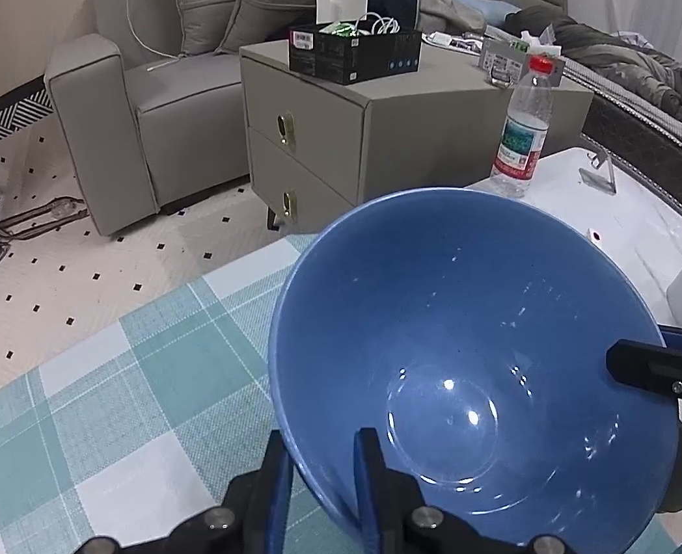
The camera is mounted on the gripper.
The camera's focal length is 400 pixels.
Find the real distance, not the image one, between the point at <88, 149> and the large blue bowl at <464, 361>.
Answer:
About 98.9 centimeters.
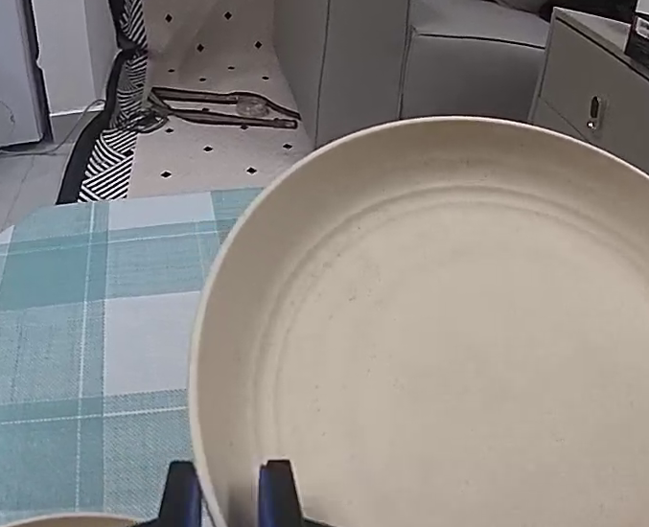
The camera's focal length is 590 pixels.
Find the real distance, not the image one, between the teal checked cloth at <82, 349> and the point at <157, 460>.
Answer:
About 8.9 centimeters.
